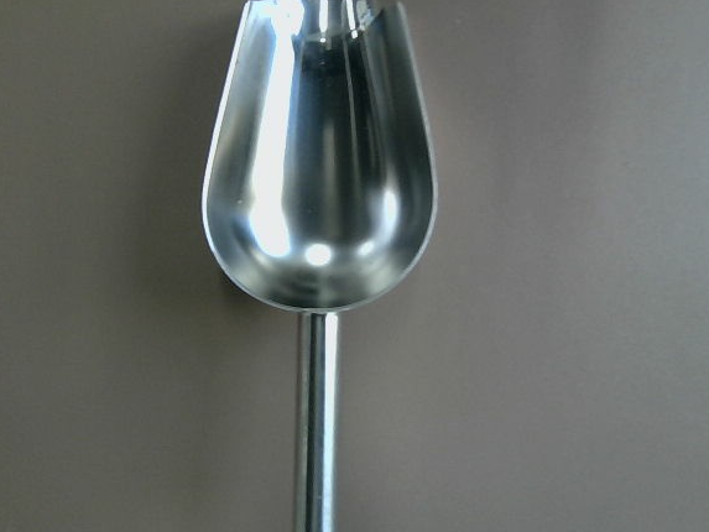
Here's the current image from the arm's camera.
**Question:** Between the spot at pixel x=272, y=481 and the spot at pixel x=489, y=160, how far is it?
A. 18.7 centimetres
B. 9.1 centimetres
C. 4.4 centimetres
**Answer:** A.

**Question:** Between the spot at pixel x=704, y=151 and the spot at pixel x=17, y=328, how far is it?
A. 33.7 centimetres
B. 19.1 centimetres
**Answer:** A.

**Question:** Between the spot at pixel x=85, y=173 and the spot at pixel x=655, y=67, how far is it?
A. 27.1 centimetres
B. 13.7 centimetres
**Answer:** A.

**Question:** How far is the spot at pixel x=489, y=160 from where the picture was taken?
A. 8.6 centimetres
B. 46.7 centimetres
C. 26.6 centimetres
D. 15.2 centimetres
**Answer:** C.

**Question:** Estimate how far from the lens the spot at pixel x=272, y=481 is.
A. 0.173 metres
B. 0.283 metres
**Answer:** B.

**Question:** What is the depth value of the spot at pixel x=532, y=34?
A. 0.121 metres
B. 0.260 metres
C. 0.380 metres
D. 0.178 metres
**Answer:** B.

